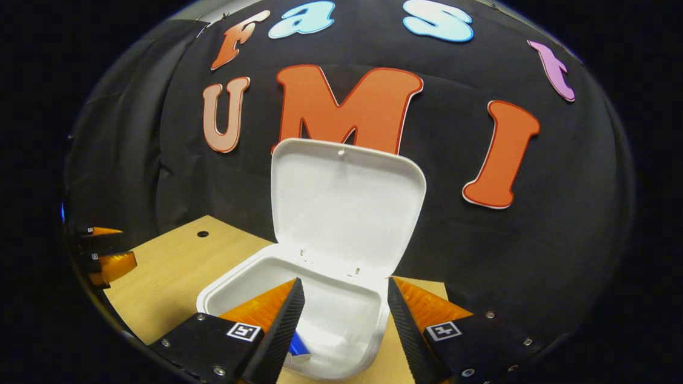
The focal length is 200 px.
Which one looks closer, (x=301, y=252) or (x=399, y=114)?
(x=301, y=252)

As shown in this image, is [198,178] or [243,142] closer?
[243,142]

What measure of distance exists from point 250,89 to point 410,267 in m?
0.730

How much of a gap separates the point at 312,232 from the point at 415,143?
0.917 feet

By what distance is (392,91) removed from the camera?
324mm

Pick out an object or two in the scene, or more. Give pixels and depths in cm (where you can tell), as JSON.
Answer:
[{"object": "blue pop can", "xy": [299, 344]}, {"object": "white plastic garbage bin", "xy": [343, 338]}, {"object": "hinged white lid", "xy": [346, 208], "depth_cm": 21.5}]

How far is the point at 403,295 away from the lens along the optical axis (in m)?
0.105

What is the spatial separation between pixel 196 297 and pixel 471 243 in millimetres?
780

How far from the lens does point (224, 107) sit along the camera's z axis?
482 millimetres

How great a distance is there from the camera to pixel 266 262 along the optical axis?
0.255 metres

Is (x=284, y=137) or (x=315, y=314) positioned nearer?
(x=315, y=314)

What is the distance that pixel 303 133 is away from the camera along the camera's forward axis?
0.419m

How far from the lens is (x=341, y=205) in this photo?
216 mm

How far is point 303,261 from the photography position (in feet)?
0.872

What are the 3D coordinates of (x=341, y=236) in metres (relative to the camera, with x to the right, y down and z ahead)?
(0.000, 0.062, 0.231)

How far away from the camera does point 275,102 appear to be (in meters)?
0.415

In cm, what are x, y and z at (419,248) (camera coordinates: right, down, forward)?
(20.7, 16.8, 46.1)

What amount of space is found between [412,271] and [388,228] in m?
0.400
